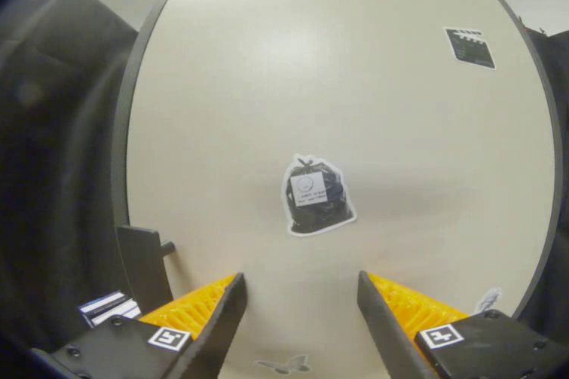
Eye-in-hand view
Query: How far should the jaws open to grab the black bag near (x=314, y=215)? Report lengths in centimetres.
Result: 3.7 cm
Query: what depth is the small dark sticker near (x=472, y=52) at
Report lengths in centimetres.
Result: 15.6 cm
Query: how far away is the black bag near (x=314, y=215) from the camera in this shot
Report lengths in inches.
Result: 6.2 in
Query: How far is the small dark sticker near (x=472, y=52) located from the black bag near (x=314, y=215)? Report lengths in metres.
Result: 0.211 m
